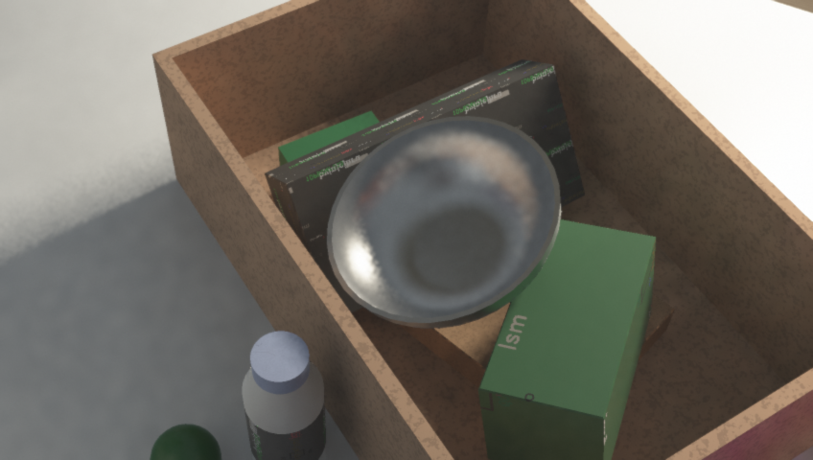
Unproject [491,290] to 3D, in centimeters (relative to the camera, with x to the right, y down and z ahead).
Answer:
(4.7, 3.4, 64.0)

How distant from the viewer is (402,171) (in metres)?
0.684

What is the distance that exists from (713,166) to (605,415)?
0.190m

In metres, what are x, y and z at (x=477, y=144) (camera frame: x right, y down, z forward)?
(0.042, -0.050, 0.673)

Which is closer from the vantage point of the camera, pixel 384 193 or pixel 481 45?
pixel 384 193

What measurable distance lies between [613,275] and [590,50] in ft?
0.605

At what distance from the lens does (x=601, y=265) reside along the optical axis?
2.073 feet

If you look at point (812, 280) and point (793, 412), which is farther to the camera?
point (812, 280)

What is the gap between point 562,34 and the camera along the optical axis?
0.766 metres

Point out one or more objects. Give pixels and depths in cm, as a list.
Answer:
- box [569,349]: 59.9 cm
- bowl [445,222]: 67.5 cm

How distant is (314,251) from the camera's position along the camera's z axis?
0.684 meters

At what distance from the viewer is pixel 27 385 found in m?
0.695

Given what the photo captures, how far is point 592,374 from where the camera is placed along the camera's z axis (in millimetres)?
587

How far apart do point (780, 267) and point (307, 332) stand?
10.89 inches

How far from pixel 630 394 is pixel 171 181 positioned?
1.116 ft

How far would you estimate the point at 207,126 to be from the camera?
2.184 ft

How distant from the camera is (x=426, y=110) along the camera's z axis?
71.9 centimetres

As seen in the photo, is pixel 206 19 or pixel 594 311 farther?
pixel 206 19
